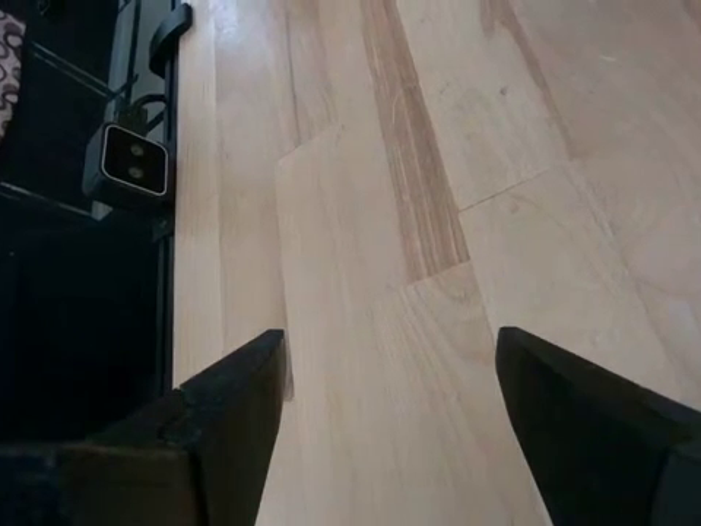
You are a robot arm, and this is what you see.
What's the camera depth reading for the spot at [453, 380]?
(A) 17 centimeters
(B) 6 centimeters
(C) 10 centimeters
A

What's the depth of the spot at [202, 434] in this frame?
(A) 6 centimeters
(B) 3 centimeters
A

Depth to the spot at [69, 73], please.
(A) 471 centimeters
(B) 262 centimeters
B

